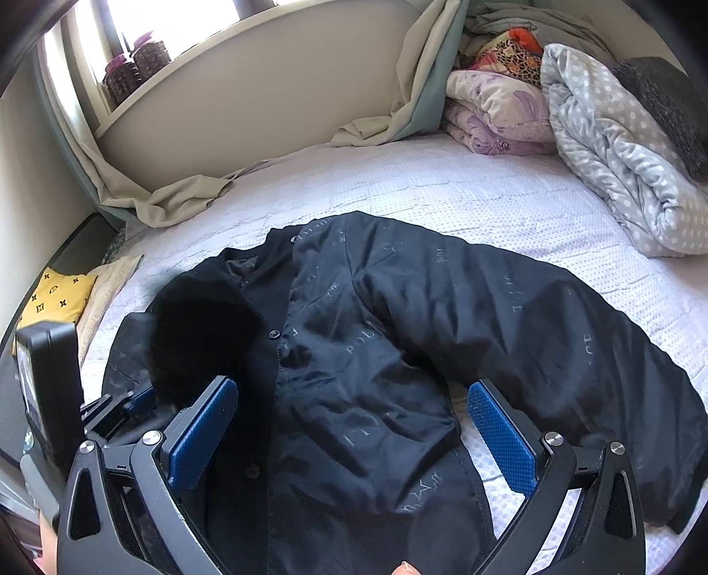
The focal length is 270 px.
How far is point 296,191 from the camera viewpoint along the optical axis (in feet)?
1.943

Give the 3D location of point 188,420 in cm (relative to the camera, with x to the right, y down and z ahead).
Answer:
(-5.5, 4.0, 7.5)

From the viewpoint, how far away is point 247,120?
719 millimetres

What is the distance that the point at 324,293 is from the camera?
0.292m

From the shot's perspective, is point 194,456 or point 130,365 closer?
point 194,456

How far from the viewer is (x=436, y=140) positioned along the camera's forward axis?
0.597m

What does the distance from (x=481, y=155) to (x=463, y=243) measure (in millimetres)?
359

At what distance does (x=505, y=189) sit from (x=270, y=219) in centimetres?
45.4

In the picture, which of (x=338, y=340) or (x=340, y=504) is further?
(x=338, y=340)

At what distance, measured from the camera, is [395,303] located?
20.7 cm

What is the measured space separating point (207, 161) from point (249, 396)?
921 millimetres

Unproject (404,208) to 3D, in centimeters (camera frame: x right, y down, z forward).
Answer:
(8.4, -14.7, 40.5)

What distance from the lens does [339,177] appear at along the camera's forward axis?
57.4 centimetres

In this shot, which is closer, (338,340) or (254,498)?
(254,498)

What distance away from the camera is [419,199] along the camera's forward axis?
1.356ft

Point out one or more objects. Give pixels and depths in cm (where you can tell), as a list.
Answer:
- black jacket (376, 354): 21.2 cm
- white bed cover (443, 186): 42.3 cm
- yellow cushion (58, 297)
- beige curtain (178, 194): 75.8 cm

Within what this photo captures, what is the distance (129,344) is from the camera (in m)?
0.308

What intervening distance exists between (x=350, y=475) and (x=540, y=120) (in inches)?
24.47
